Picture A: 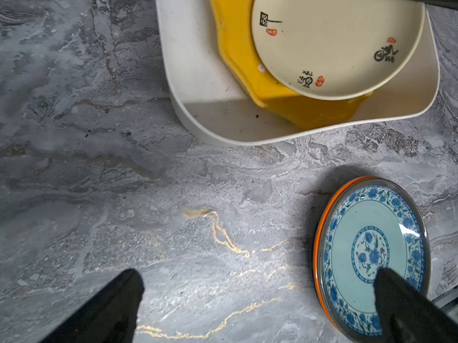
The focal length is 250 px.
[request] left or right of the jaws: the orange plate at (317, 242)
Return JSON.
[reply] {"answer": "right"}
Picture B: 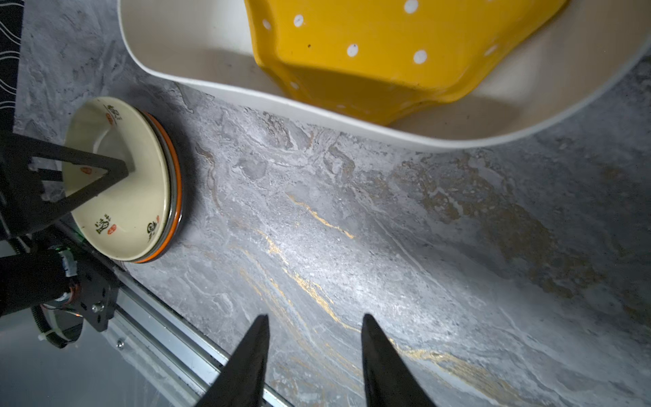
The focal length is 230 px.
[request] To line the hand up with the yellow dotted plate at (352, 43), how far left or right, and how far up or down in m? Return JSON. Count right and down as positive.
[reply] {"right_m": 0.029, "down_m": -0.106}
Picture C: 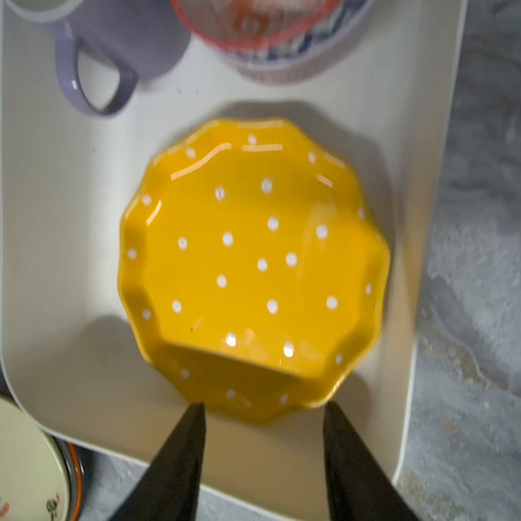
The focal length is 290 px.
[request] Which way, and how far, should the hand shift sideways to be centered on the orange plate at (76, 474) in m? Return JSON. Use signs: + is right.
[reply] {"right_m": -0.167}
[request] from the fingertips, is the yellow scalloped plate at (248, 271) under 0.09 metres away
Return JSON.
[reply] {"answer": false}
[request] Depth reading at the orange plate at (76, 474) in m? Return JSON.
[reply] {"answer_m": 0.266}
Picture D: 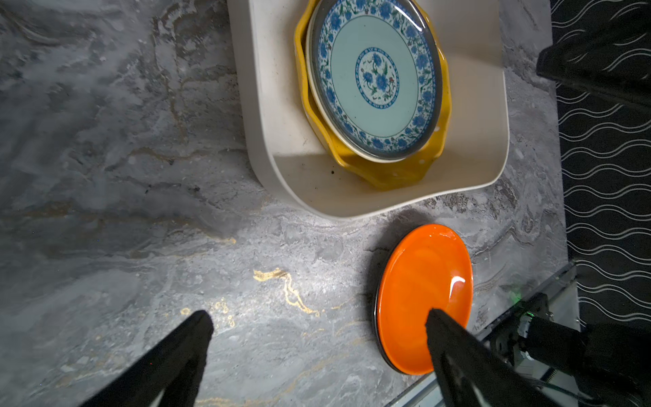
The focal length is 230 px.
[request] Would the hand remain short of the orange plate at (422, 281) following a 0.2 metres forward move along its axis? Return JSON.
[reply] {"answer": false}
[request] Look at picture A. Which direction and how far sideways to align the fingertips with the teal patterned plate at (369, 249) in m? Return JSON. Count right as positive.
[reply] {"right_m": 0.125}
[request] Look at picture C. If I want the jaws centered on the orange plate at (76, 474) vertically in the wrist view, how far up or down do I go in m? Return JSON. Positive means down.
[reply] {"down_m": 0.202}
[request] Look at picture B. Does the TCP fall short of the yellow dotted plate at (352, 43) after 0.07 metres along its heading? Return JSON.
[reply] {"answer": true}
